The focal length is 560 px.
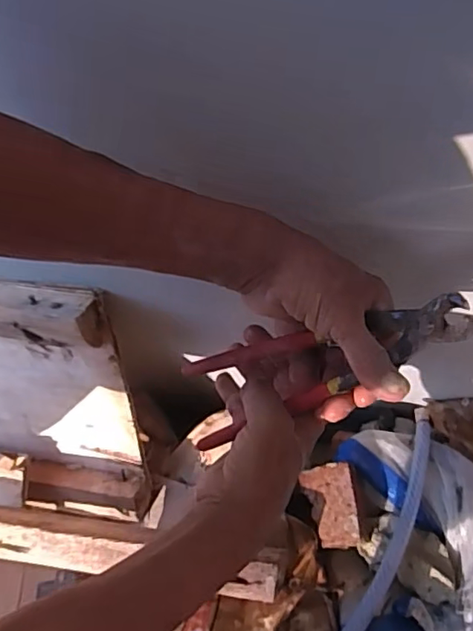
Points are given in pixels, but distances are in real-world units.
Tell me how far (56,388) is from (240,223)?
0.45m

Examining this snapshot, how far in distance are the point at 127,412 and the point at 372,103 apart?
0.49 metres

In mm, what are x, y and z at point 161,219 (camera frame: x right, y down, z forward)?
(-40, -53, 318)

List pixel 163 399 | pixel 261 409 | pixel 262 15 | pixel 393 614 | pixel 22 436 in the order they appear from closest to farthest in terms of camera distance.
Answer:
pixel 262 15
pixel 261 409
pixel 393 614
pixel 22 436
pixel 163 399

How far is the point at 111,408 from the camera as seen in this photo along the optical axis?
2.272 ft

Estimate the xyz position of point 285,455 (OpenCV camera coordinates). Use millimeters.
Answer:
(33, 89, 354)

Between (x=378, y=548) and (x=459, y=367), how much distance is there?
0.23 m

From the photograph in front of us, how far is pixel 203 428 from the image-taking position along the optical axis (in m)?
0.75

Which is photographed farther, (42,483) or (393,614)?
(42,483)

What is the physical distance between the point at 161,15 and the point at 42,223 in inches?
5.04

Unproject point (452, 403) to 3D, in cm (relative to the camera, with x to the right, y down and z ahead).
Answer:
(28.2, 11.4, 69.0)

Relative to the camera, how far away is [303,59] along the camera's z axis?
1.006ft

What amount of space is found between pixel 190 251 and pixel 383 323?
134mm

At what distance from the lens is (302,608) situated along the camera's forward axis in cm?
61.1

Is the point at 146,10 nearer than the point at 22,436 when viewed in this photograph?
Yes

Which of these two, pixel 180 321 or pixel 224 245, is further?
pixel 180 321

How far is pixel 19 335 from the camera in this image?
1.958ft

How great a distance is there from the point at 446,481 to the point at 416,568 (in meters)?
0.11

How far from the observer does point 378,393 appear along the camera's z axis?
332 millimetres

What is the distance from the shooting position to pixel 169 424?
0.87 m

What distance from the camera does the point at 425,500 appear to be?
2.172ft

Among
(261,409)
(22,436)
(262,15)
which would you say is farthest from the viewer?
(22,436)

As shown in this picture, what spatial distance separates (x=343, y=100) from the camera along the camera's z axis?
0.32 meters
